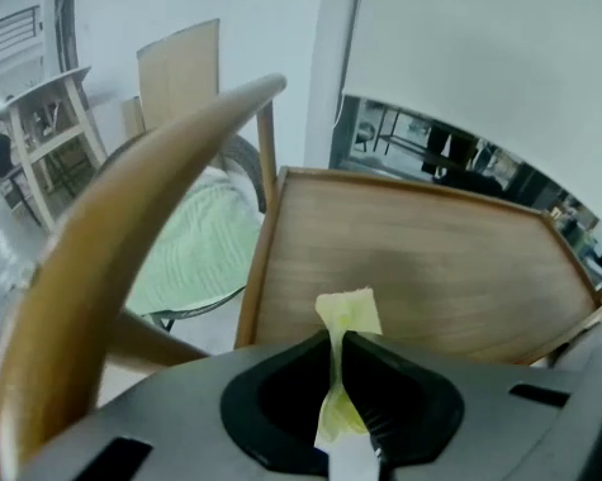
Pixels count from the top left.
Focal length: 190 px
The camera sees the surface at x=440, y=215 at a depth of 24.2 cm.
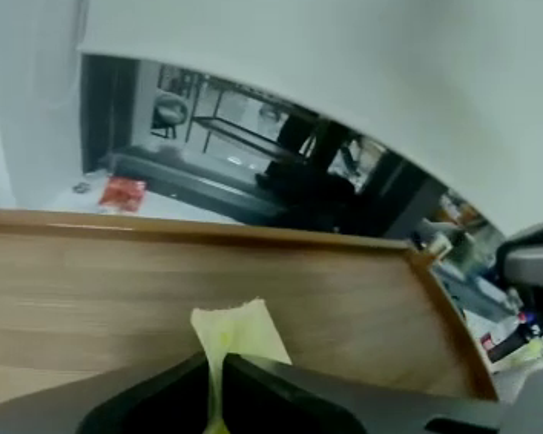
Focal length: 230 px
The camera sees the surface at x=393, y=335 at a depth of 18.5 cm.
